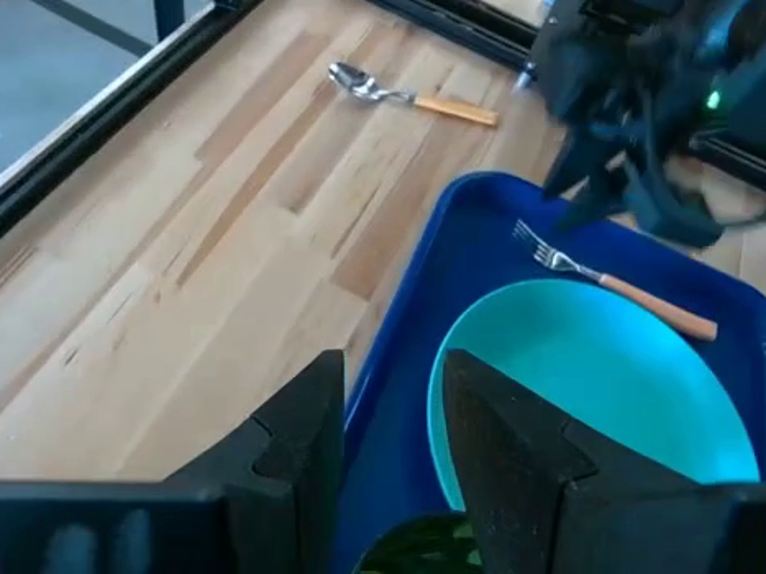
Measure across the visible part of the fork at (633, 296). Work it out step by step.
Actual span ~ 20.2 cm
Endpoints: (514, 233), (712, 338)
Span in pixels = sqrt((712 - 514)**2 + (338 - 233)**2) = 224 px
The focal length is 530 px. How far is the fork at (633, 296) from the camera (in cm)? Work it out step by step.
Distance = focal length * actual span / span in pixels = 530 * 20.2 / 224 = 47.8 cm
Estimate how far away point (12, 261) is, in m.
0.405
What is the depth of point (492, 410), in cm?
7.8
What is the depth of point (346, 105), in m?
0.558
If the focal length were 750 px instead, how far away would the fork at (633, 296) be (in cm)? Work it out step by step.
Distance = focal length * actual span / span in pixels = 750 * 20.2 / 224 = 67.6 cm
